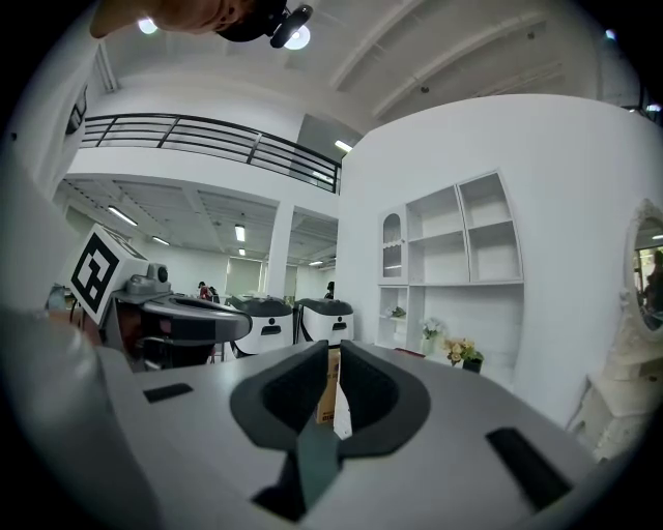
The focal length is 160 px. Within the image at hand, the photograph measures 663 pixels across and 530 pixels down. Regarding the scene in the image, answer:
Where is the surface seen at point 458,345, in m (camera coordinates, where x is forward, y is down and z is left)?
(0.535, 0.352, -0.539)

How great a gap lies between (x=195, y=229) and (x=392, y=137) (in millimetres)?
5178

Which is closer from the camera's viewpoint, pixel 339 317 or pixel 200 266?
pixel 339 317

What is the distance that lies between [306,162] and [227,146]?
1424 mm

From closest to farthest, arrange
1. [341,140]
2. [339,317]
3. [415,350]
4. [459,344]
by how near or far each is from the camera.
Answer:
[459,344]
[415,350]
[339,317]
[341,140]

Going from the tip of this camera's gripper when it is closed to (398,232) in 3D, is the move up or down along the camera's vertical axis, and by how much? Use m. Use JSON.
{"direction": "up", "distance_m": 0.310}

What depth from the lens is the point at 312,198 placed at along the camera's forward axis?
2.346 meters

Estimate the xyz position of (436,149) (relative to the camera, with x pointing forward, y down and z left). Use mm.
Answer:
(1107, -1077, -945)

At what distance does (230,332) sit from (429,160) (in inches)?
70.13

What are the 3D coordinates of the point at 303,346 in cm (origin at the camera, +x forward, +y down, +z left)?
(9.8, 5.5, 2.2)

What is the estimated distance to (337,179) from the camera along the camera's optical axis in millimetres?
2862

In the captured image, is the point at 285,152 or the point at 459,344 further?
the point at 285,152

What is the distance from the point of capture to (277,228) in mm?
2020

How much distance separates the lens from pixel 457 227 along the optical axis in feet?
3.203

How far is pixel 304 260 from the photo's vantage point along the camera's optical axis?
584.2 centimetres

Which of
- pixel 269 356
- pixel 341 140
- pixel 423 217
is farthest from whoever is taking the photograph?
pixel 341 140

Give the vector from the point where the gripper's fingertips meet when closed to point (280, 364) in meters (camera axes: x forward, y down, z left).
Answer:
(-0.040, -0.004, 0.020)

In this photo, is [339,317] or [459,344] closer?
[459,344]

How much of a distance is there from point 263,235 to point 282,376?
4.574 metres

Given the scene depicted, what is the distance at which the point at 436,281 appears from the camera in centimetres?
108.3

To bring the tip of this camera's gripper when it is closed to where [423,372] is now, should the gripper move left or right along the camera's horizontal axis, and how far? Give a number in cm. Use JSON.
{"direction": "right", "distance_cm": 4.7}

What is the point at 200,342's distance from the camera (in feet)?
0.350

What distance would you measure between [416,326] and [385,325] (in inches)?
10.87

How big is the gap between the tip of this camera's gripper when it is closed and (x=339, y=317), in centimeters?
145.6

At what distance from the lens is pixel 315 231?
12.349 ft

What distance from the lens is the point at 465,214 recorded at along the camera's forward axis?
75.2 cm

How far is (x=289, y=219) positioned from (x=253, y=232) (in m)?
2.370
